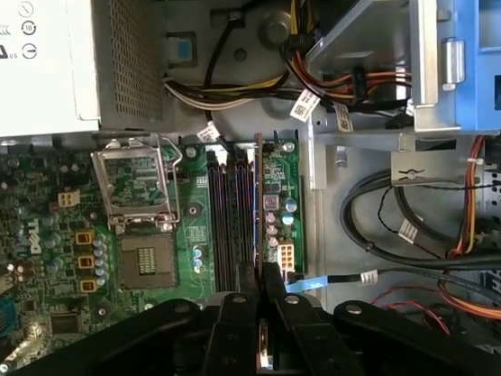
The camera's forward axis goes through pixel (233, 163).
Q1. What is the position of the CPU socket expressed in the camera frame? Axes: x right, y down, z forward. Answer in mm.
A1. (-69, 72, 269)

